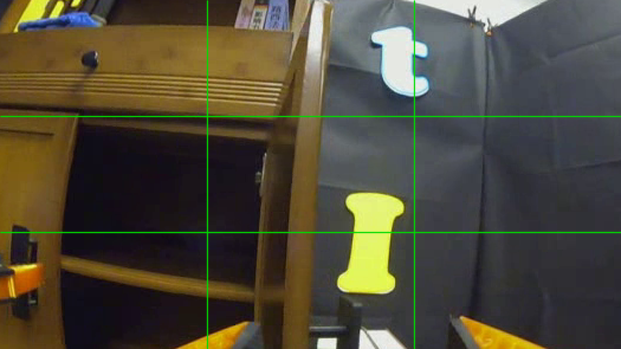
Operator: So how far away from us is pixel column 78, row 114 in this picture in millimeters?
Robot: 452 mm, roughly.
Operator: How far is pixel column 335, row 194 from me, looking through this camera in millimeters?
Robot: Its depth is about 1096 mm.
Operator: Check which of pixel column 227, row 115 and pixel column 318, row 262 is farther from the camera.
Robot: The farther one is pixel column 318, row 262.
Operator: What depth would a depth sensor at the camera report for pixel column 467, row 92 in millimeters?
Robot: 1214 mm or so.
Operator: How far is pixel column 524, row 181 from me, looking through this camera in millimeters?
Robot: Its depth is about 985 mm.
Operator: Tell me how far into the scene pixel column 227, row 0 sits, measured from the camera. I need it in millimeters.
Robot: Somewhere near 923 mm.
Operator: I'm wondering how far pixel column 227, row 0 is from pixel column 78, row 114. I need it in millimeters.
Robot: I get 652 mm.
